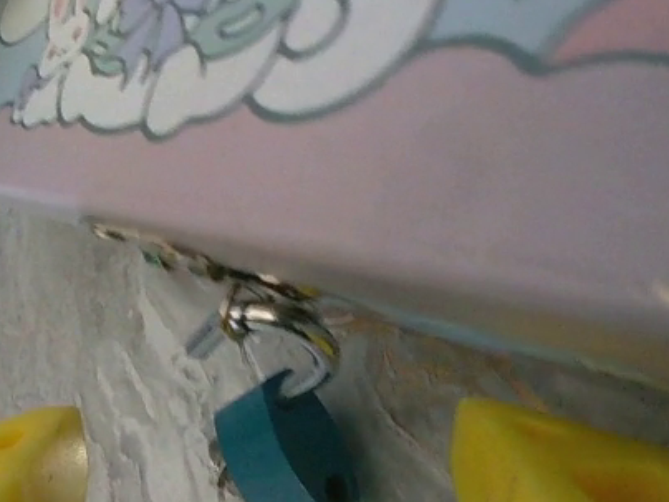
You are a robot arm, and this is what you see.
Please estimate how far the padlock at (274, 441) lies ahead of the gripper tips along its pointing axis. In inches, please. 0.4 inches
